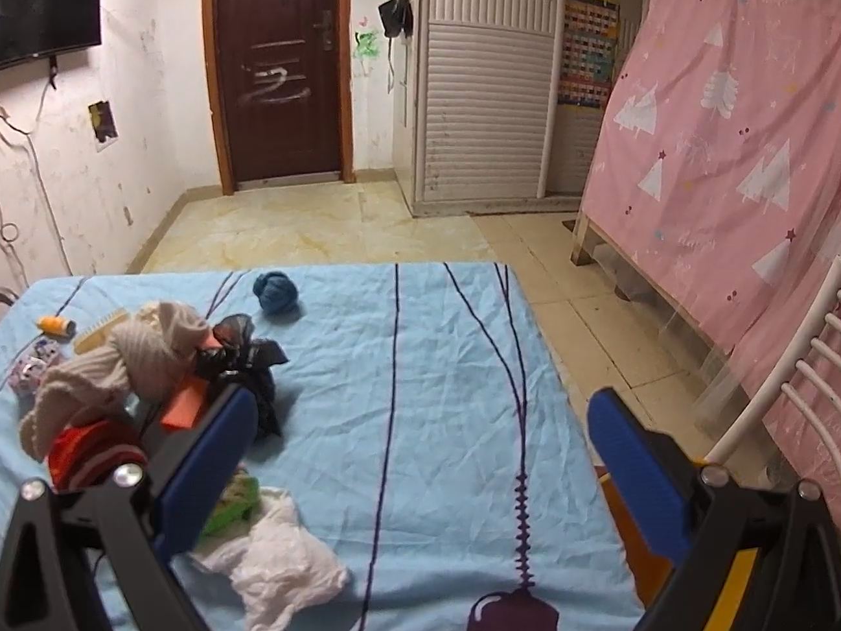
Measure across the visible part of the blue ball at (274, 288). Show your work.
True size ≈ 3.6 cm
Edges: (266, 272), (286, 312)
Size in pixels = √((286 - 266)² + (312 - 272)²) = 45 px
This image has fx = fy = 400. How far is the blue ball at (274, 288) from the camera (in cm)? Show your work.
Distance from the camera = focal length × true size / size in pixels = 400 × 3.6 / 45 = 32.0 cm
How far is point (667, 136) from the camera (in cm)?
115.0
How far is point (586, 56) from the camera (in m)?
1.79
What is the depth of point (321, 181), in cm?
253.7
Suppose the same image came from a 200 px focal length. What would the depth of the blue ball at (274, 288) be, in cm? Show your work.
Distance from the camera = focal length × true size / size in pixels = 200 × 3.6 / 45 = 16.0 cm
